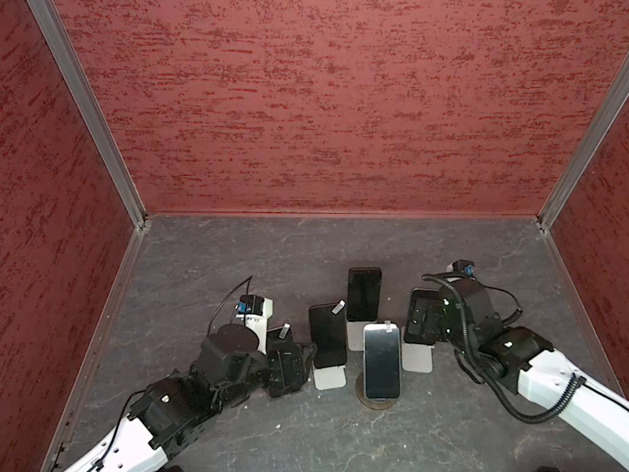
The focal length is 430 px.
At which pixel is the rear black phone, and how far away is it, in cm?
(363, 283), 107.3 cm
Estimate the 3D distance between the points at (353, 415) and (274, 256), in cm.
46.6
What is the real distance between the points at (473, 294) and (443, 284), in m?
0.047
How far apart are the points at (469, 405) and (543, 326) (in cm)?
29.1
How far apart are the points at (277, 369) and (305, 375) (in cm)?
4.7
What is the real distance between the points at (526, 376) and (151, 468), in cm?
47.2
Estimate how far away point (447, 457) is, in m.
0.829
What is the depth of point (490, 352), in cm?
58.1
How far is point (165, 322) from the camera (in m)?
1.025
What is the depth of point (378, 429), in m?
0.860
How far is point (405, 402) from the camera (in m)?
0.895
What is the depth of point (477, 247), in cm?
116.7
